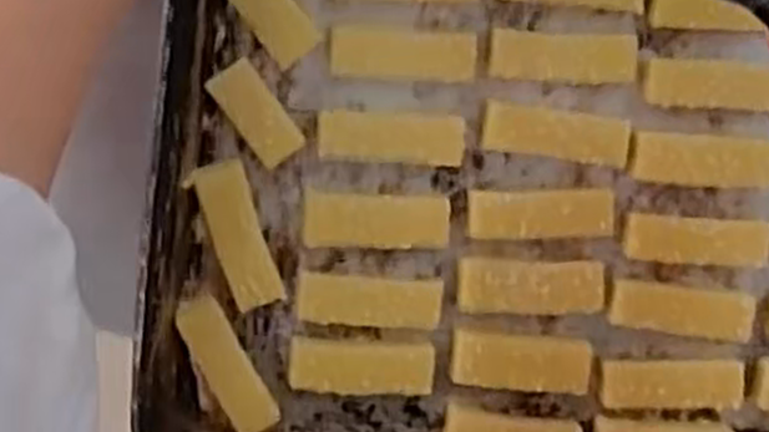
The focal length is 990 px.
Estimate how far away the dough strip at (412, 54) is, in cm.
48.6
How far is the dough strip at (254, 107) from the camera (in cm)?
47.9
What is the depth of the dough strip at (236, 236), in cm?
48.5
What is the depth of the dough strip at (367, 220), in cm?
49.2
